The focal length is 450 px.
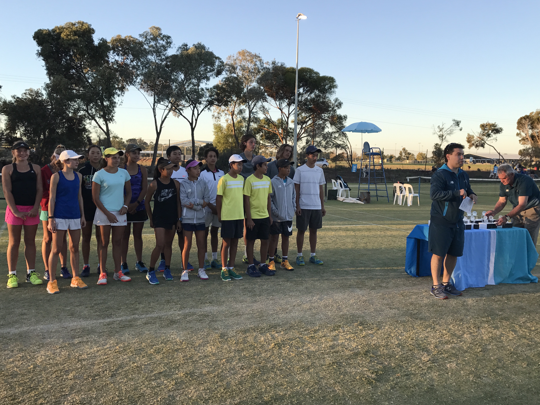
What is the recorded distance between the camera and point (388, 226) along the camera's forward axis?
11.8 m

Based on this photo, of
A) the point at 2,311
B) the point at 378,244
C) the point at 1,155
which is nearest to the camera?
the point at 2,311

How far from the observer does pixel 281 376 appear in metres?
3.43

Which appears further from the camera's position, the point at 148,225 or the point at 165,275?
the point at 148,225

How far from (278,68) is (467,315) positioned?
42791mm

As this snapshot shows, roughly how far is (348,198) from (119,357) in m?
16.5

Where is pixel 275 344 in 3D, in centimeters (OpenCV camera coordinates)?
(5, 126, 405)

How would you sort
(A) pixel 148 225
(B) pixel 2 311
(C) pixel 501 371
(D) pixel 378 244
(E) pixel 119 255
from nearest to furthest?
(C) pixel 501 371 < (B) pixel 2 311 < (E) pixel 119 255 < (D) pixel 378 244 < (A) pixel 148 225

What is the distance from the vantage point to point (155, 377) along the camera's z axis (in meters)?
3.40

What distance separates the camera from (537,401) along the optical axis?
304 centimetres

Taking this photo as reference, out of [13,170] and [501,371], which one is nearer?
[501,371]

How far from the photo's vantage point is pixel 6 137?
38.5 m

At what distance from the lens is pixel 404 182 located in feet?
131

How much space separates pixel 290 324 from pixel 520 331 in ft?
7.31

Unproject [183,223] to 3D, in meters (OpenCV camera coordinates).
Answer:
(-1.21, 0.29, 6.35)

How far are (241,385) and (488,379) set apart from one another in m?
1.83

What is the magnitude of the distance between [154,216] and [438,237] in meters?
3.69

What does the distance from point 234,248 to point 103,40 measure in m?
35.0

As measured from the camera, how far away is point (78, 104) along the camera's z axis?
3432 centimetres

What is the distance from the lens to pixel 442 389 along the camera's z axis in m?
3.22

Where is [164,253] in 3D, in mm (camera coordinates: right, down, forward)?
(-1520, 734, 6569)

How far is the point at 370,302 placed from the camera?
17.3 ft
